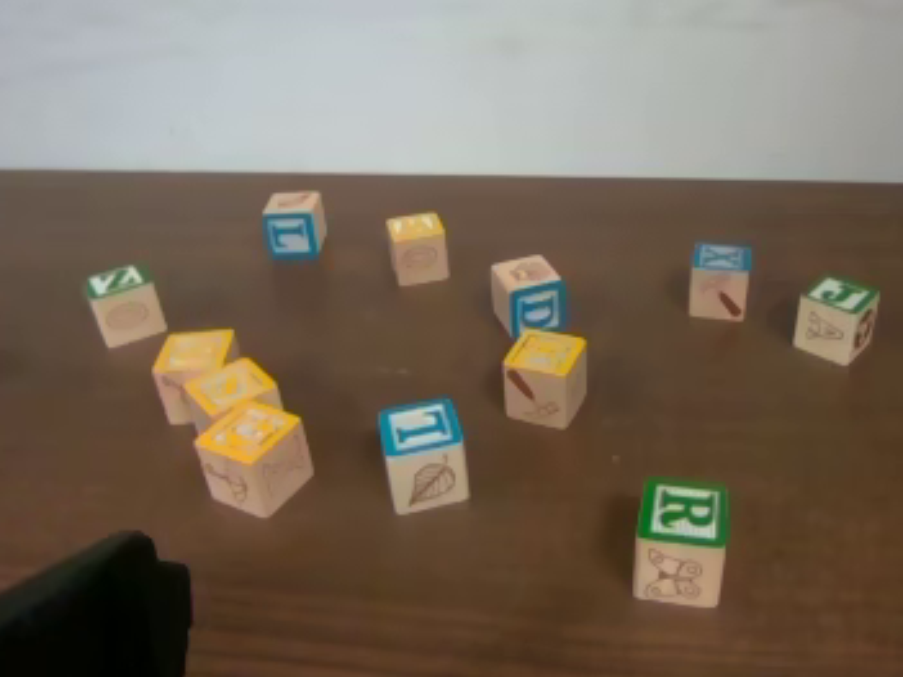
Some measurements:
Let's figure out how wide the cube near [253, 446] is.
~4.7 cm
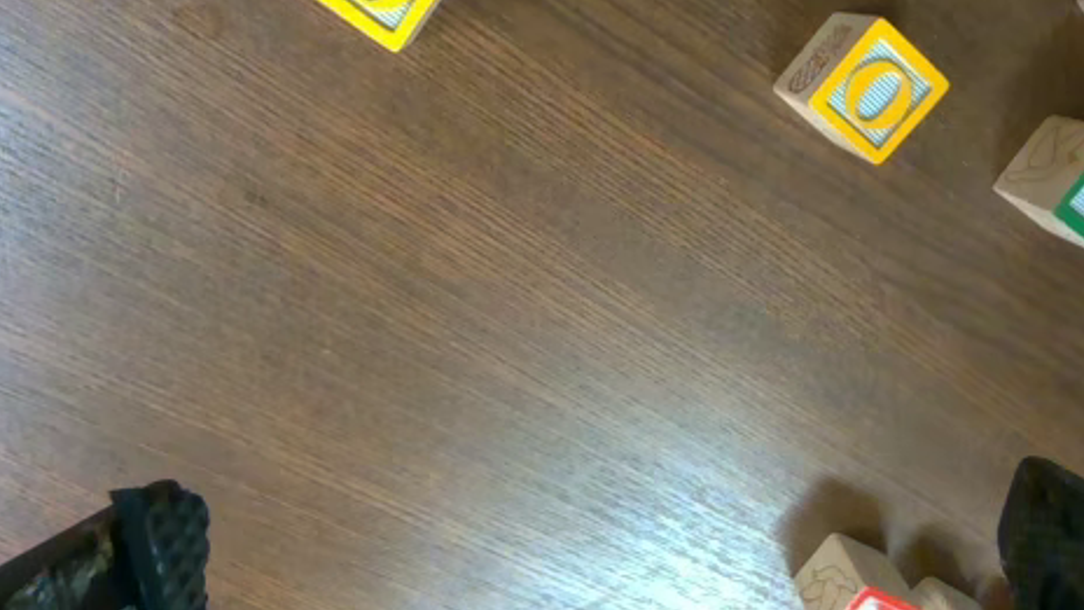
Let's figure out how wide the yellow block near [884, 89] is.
~3.0 cm
